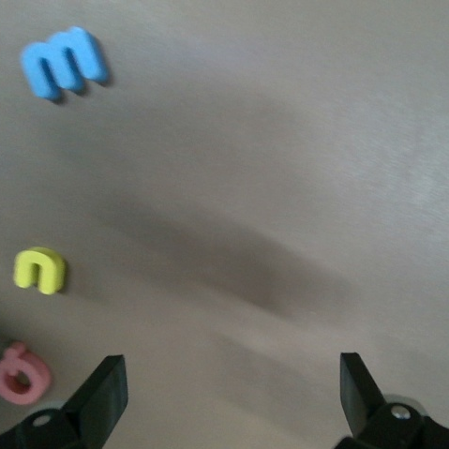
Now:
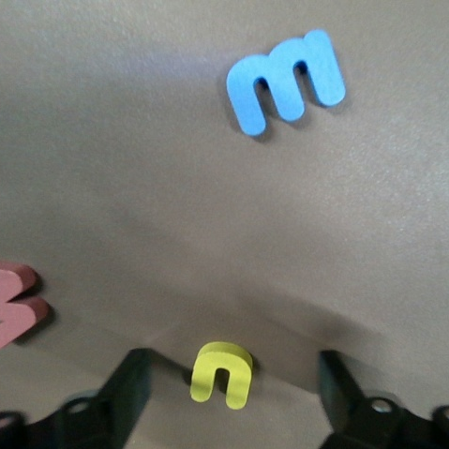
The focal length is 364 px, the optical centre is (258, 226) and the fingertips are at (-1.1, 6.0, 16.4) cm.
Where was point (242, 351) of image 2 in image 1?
[55, 254]
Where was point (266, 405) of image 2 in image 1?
[76, 296]
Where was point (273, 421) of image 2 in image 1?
[82, 309]
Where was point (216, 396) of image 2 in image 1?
[32, 283]
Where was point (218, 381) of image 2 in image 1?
[35, 273]
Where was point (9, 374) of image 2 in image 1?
out of view
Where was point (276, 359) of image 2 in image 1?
[94, 265]
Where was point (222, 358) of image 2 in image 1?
[36, 256]
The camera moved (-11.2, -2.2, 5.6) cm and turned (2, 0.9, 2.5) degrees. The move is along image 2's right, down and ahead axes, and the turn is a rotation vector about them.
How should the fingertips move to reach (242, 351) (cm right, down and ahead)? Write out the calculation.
Same point in image 1: (55, 254)
Lens distortion: small
Without the rotation = (55, 254) rotated by (-2, -0.9, -2.5) degrees = (48, 276)
Shift in x = 48 - 242 = -194 px
Pixels from centre = 48 - 258 = -210 px
Depth = (focal length × move right - pixels from centre × move ahead) / shift = (364 × (-11.2) - (-210) × 5.6) / (-194) = (-4076.8 - (-1176)) / (-194) = -2900.8 / (-194) = 15.0 cm
Right of the camera = (x - centre x) × depth / focal length = (242 - 258) × 15.0 / 364 = -0.7 cm
Down from the camera = (y - centre y) × depth / focal length = (351 - 226) × 15.0 / 364 = 5.2 cm
Offset = (right, down, depth) - fingertips = (-0.7, 5.2, 15.0) - (-1.1, 6.0, 16.4) = (0.4, -0.8, -1.4) cm
Between the fingers? maybe
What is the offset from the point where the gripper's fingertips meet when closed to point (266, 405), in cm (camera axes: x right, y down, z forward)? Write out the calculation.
Same point in image 1: (76, 296)
Lens distortion: small
Without the rotation = (76, 296) rotated by (-2, -0.9, -2.5) degrees = (71, 318)
Shift in x = 71 - 266 = -195 px
Pixels from centre = 71 - 258 = -187 px
Depth = (focal length × move right - pixels from centre × move ahead) / shift = (364 × (-11.2) - (-187) × 5.6) / (-195) = (-4076.8 - (-1047.2)) / (-195) = -3029.6 / (-195) = 15.5 cm
Right of the camera = (x - centre x) × depth / focal length = (266 - 258) × 15.5 / 364 = 0.3 cm
Down from the camera = (y - centre y) × depth / focal length = (405 - 226) × 15.5 / 364 = 7.6 cm
Offset = (right, down, depth) - fingertips = (0.3, 7.6, 15.5) - (-1.1, 6.0, 16.4) = (1.4, 1.6, -0.9) cm
Between the fingers? maybe
